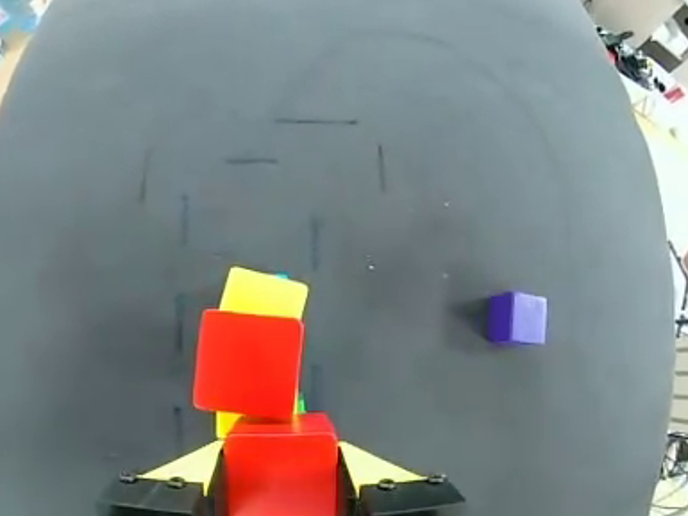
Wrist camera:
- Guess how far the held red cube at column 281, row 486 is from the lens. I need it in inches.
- Close to 3.4 in.
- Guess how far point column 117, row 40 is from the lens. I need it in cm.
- Depth: 25.4 cm.
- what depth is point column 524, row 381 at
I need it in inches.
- Maybe 9.4 in.
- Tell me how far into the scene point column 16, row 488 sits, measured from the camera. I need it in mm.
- 158 mm.
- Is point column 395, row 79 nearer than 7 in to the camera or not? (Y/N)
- N.
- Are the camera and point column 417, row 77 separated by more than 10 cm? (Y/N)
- Y.
